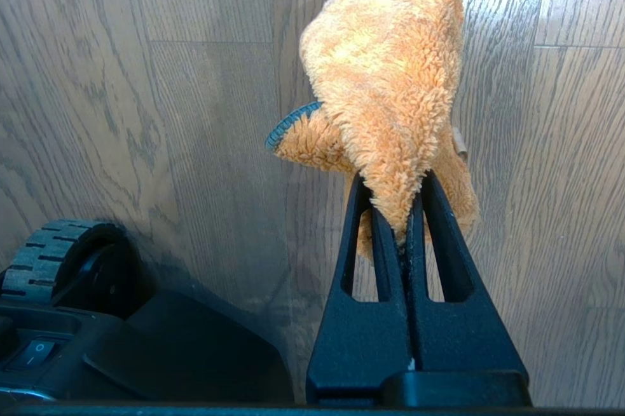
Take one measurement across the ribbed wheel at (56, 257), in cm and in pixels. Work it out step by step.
True size ≈ 6.0 cm
Edges: (35, 232), (73, 277)
Size in the image = sqrt((73 - 35)^2 + (277 - 232)^2) = 59 px
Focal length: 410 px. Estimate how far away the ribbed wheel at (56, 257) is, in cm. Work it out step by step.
Depth = focal length * true size / size in the image = 410 * 6.0 / 59 = 41.7 cm
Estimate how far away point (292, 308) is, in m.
0.53
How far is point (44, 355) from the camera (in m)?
0.32
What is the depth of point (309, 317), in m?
0.53
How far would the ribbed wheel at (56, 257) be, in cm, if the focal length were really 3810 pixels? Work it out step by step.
Depth = focal length * true size / size in the image = 3810 * 6.0 / 59 = 387.5 cm
